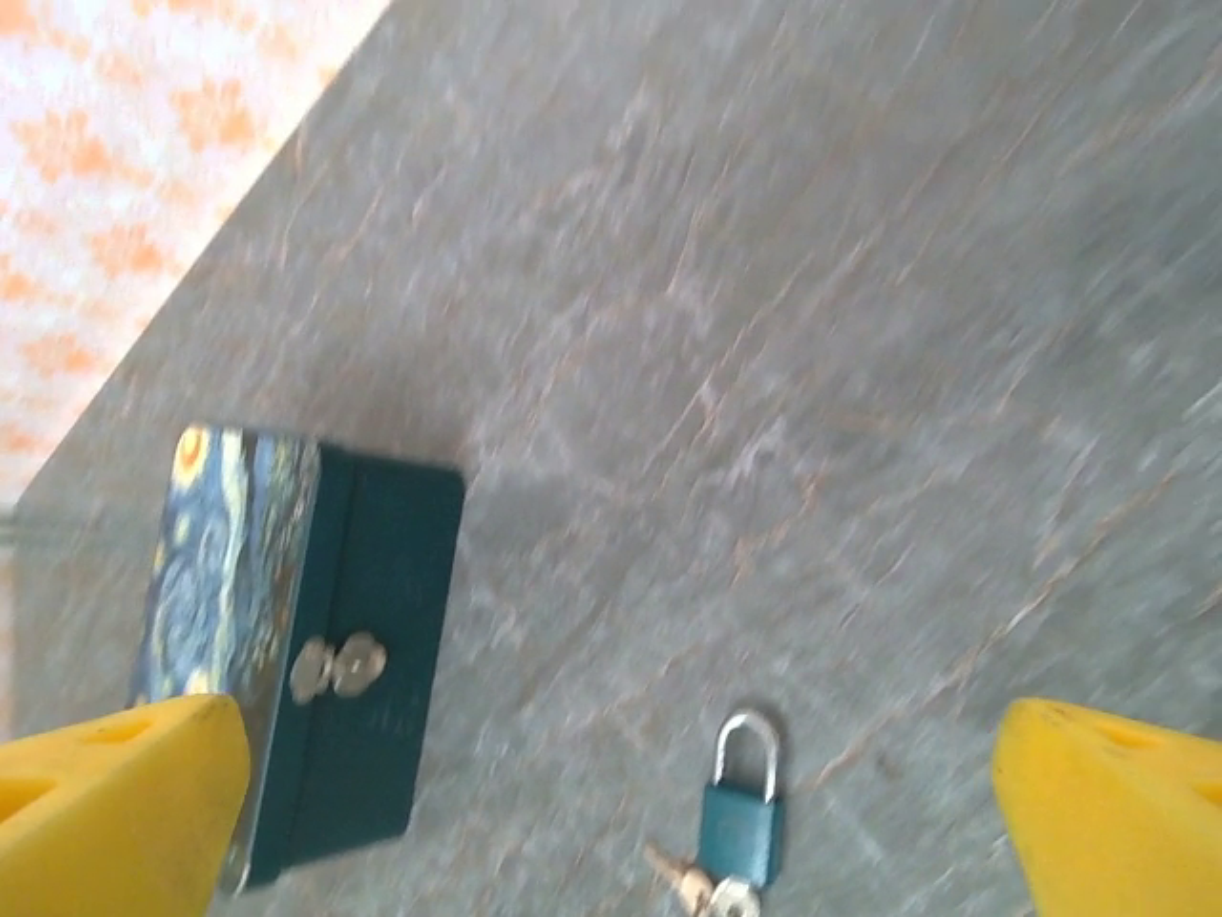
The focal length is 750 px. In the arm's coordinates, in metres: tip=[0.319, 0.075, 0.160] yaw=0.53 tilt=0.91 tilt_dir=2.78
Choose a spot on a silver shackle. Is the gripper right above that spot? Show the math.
Silver shackle: at (772, 765)
Going straight down, the gripper lands at: (953, 665)
Gap right in the image ≈ -0.055 m
Gap up in the image ≈ -0.031 m
Image right, in the arm's axes = (cos(yaw), sin(yaw)) = (cos(0.53), sin(0.53)) = (0.863, 0.506)
Image up, in the arm's axes = (-sin(yaw), cos(yaw)) = (-0.506, 0.863)
Move = gap right × image right + gap up × image up = -0.055 × (0.863, 0.506) + (-0.031) × (-0.506, 0.863) = (-0.032, -0.055) m
New position = tip + move = (0.319, 0.075) + (-0.032, -0.055) = (0.287, 0.020) m
Length of the move = √((-0.032)² + (-0.055)²) = 0.064 m
Lined up (within 0.02 m)? 0.064 ≥ 0.02, so no
